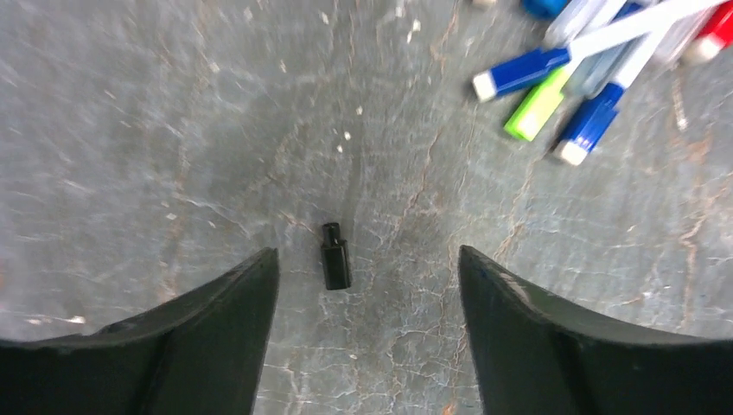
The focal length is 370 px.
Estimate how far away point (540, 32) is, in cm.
17.5
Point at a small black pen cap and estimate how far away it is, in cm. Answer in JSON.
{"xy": [335, 257], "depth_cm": 18.9}
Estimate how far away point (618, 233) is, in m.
0.19
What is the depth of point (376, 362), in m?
0.21
